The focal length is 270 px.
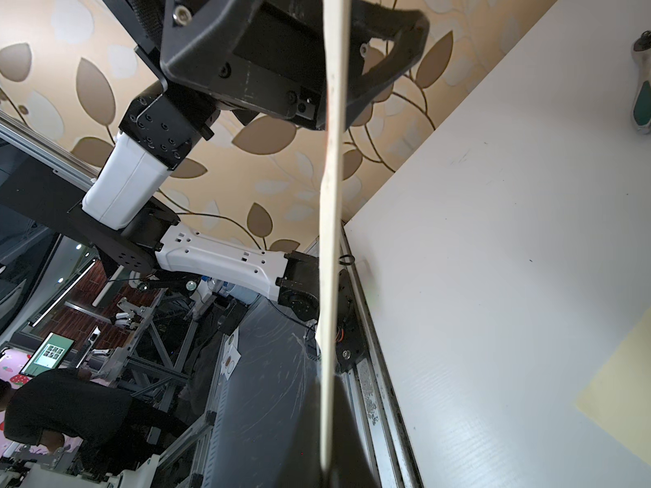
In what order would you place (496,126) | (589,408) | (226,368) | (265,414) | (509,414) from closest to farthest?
(589,408), (509,414), (496,126), (265,414), (226,368)

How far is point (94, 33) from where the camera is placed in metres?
0.503

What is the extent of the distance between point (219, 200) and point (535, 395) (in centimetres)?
70.6

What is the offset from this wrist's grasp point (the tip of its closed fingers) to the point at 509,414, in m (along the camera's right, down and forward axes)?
(0.173, 0.100, 0.165)

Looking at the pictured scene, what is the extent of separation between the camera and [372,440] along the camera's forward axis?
35.2 centimetres

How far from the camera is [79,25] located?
495 mm

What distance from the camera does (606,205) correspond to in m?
0.282

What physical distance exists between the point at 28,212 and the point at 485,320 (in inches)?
41.25

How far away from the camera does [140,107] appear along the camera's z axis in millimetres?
245

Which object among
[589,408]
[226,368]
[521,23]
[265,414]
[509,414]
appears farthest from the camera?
[226,368]

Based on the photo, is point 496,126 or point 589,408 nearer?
point 589,408

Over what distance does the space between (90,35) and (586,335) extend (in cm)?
84.7

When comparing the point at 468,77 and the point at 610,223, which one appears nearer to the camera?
the point at 610,223

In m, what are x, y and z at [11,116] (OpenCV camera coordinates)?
(-0.652, -0.245, 0.556)

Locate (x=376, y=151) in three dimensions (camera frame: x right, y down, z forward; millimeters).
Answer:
(130, -221, 697)

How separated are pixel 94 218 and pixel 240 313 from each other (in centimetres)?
60.7

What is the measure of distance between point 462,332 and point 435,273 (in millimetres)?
95

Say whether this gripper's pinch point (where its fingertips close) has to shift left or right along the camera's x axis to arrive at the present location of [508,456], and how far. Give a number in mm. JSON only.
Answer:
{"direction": "right", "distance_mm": 162}

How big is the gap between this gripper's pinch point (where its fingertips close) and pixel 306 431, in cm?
2.6

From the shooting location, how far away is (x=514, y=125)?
1.440 feet

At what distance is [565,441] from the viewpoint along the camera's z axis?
22.5cm

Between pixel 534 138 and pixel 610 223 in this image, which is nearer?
pixel 610 223

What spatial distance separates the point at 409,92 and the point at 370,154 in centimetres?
15.5

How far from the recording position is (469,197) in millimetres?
436

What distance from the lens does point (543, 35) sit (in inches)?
19.54

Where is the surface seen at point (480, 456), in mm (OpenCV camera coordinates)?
(146, 187, 262)

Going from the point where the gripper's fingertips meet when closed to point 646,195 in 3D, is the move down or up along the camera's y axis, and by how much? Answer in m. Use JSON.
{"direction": "up", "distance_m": 0.092}
